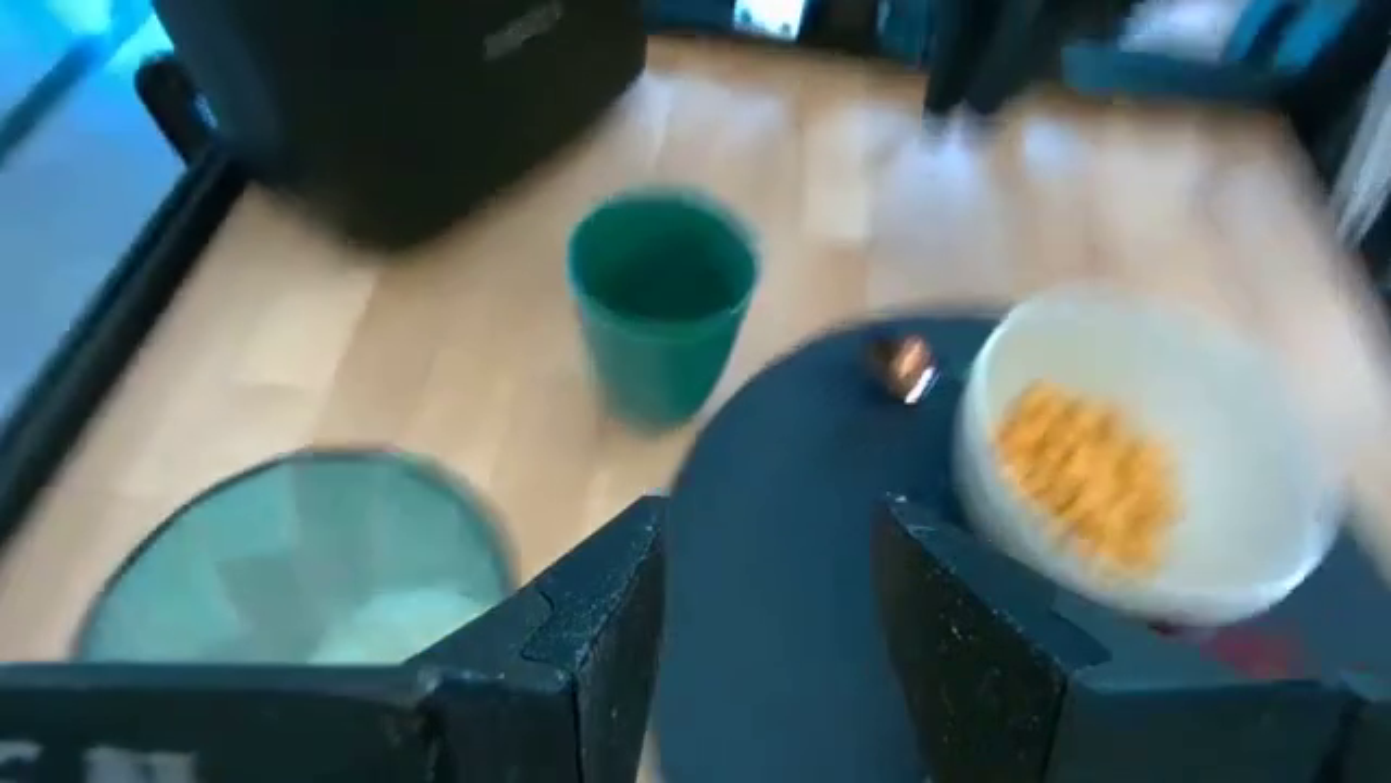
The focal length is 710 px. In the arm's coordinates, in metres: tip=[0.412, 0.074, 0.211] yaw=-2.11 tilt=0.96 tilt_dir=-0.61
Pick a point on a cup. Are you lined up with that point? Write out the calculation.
Cup: pixel (663, 259)
Spot straight below the gripper: (676, 747)
Gap right in the image ≈ -0.017 m
Gap up in the image ≈ 0.195 m
Image right, in the arm's axes = (cos(yaw), sin(yaw)) = (cos(-2.11), sin(-2.11)) = (-0.513, -0.858)
Image up, in the arm's axes = (-sin(yaw), cos(yaw)) = (0.858, -0.513)
Move = gap right × image right + gap up × image up = -0.017 × (-0.513, -0.858) + 0.195 × (0.858, -0.513) = (0.176, -0.085) m
Goal = tip + move = (0.412, 0.074) + (0.176, -0.085) = (0.588, -0.011) m
Length of the move = √(0.176² + (-0.085)²) = 0.195 m
Lined up (within 0.02 m)? 0.195 ≥ 0.02, so no
